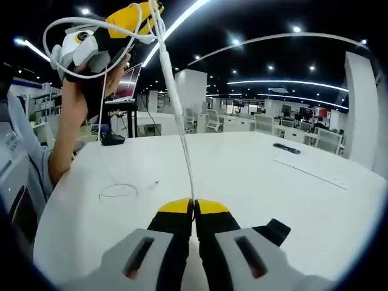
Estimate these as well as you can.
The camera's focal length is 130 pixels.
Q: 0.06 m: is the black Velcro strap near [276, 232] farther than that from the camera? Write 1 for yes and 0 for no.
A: 1
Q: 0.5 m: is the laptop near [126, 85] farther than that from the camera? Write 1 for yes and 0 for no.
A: 1
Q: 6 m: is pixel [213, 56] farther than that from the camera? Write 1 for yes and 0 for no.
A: 0
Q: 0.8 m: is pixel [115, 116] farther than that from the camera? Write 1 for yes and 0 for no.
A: 1
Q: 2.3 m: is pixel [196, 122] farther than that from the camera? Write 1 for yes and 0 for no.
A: 1
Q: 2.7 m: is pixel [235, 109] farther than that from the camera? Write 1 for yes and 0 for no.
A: 1
